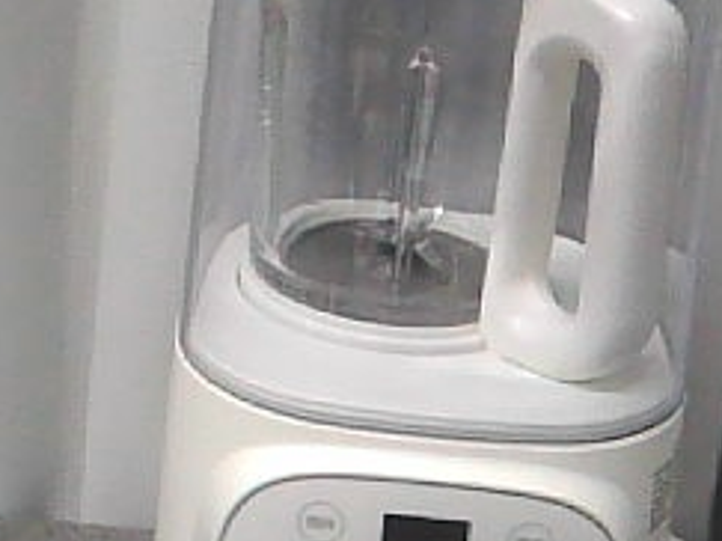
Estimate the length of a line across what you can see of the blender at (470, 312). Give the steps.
True size ≈ 19.8 cm
Opposite edges: (185, 281), (687, 337)
Size in pixels = sqrt((687 - 185)^2 + (337 - 281)^2) = 505 px
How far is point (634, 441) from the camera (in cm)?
52.1
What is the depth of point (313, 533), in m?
0.511
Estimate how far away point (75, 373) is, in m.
0.723
